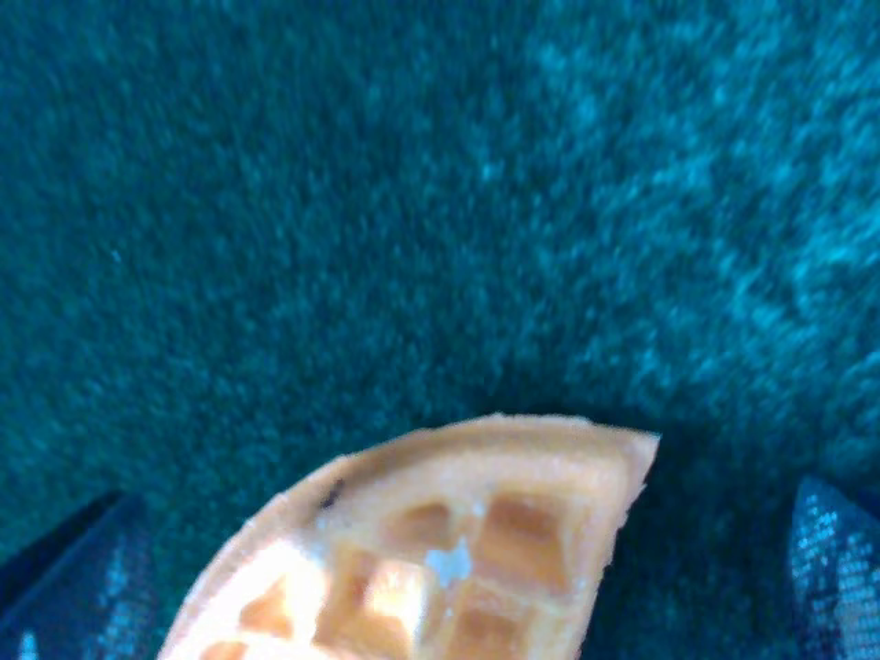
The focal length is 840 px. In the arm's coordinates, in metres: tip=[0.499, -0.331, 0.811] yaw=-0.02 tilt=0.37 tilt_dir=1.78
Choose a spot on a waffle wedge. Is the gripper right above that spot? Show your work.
Waffle wedge: pixel (428, 564)
Where the gripper would land: (465, 492)
Offset right in the picture ≈ -0.007 m
Offset up in the picture ≈ -0.013 m
Picture right, in the arm's axes = (cos(yaw), sin(yaw)) = (cos(-0.02), sin(-0.02)) = (1.000, -0.020)
Picture up, in the arm's axes = (-sin(yaw), cos(yaw)) = (0.020, 1.000)
Move = offset right × picture right + offset up × picture up = -0.007 × (1.000, -0.020) + (-0.013) × (0.020, 1.000) = (-0.007, -0.013) m
Goal = tip + move = (0.499, -0.331) + (-0.007, -0.013) = (0.492, -0.344) m
Length of the move = √((-0.007)² + (-0.013)²) = 0.015 m
Lined up (within 0.02 m)? 0.015 < 0.02, so yes
